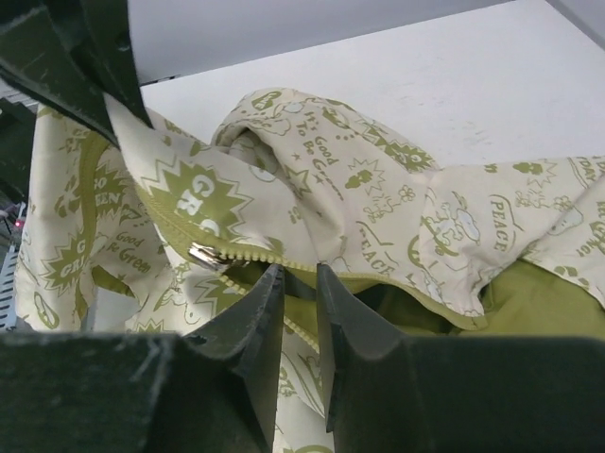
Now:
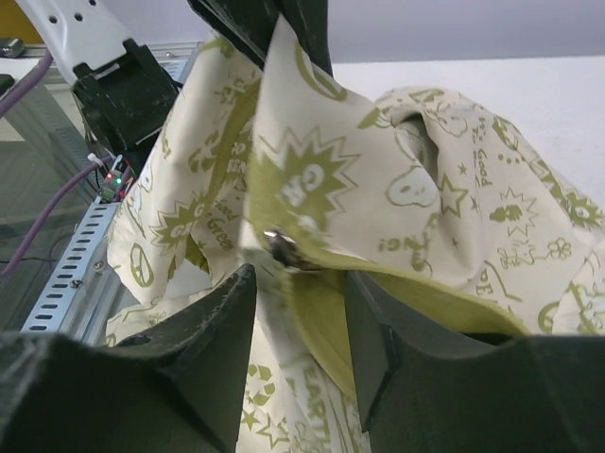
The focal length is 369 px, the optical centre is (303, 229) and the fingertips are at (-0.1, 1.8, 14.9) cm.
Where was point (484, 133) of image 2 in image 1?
[317, 123]
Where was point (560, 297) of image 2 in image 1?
[418, 231]
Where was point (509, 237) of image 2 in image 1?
[368, 196]
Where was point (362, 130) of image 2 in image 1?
[194, 156]
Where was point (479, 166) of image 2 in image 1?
[320, 150]
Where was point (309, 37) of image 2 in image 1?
[129, 104]
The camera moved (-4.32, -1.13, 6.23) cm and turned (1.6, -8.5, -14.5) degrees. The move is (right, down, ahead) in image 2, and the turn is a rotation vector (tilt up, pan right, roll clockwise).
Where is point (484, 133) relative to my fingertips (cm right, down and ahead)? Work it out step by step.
In image 1: (317, 123)
Lens distortion: small
Without the rotation = (317, 123) rotated by (-1.6, 8.5, 14.5) degrees = (397, 146)
Parallax in x = 397 - 484 = -87 px
Pixels from centre = 397 - 303 = 94 px
Depth = (focal length * move right - pixels from centre * move ahead) / parallax = (369 * (-4.32) - 94 * 6.23) / (-87) = (-1594.08 - 585.62) / (-87) = -2179.7 / (-87) = 25.1 cm
Right of the camera = (x - centre x) * depth / focal length = (484 - 303) * 25.1 / 369 = 12.3 cm
Down from the camera = (y - centre y) * depth / focal length = (133 - 229) * 25.1 / 369 = -6.5 cm
From the fingertips = (right, down, depth) - fingertips = (12.3, -6.5, 25.1) - (-0.1, 1.8, 14.9) = (12.4, -8.3, 10.2) cm
Would closing now pinch that exact spot? no
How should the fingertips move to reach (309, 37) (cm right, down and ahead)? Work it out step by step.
In image 1: (129, 104)
Lens distortion: small
Without the rotation = (129, 104) rotated by (-1.6, 8.5, 14.5) degrees = (225, 91)
Parallax in x = 225 - 309 = -84 px
Pixels from centre = 225 - 303 = -78 px
Depth = (focal length * move right - pixels from centre * move ahead) / parallax = (369 * (-4.32) - (-78) * 6.23) / (-84) = (-1594.08 - (-485.94)) / (-84) = -1108.14 / (-84) = 13.2 cm
Right of the camera = (x - centre x) * depth / focal length = (309 - 303) * 13.2 / 369 = 0.2 cm
Down from the camera = (y - centre y) * depth / focal length = (37 - 229) * 13.2 / 369 = -6.9 cm
From the fingertips = (right, down, depth) - fingertips = (0.2, -6.9, 13.2) - (-0.1, 1.8, 14.9) = (0.3, -8.7, -1.7) cm
Would closing now pinch that exact spot? no
